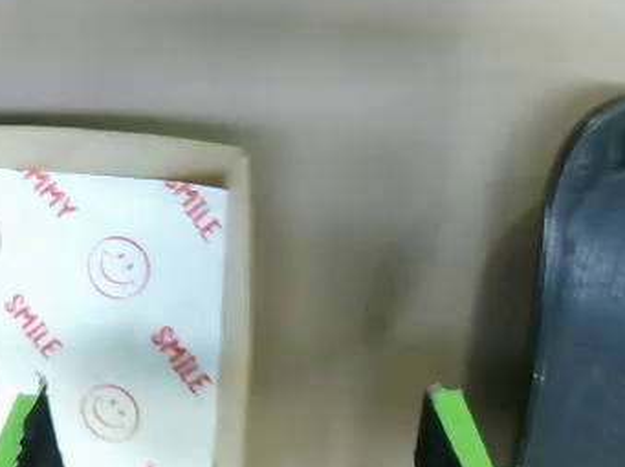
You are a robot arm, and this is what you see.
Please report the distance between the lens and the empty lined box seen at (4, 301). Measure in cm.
16.8
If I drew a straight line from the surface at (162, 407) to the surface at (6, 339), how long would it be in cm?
4.8
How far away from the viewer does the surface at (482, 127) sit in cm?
17.5
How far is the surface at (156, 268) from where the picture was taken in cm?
16.5
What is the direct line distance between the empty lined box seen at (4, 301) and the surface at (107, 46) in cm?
7.5
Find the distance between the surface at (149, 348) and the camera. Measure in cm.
17.0
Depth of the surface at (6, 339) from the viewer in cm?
17.0
